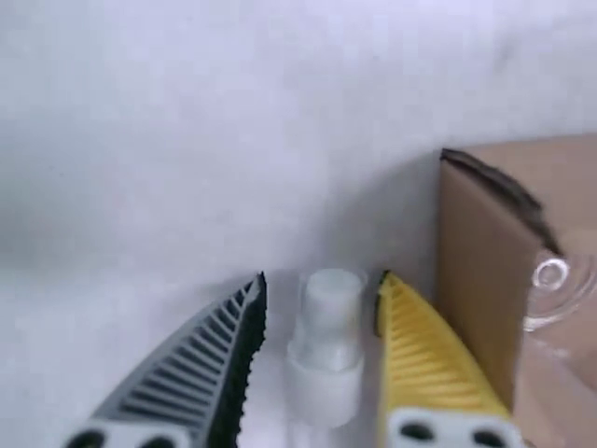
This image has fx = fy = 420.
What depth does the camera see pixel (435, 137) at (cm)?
12.9 cm.
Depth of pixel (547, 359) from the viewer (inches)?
6.0 in.
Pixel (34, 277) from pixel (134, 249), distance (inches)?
1.4 in.
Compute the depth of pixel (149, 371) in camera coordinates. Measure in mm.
92 mm.
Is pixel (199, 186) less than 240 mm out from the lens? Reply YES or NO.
YES.
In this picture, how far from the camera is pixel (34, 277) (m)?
0.139 m.
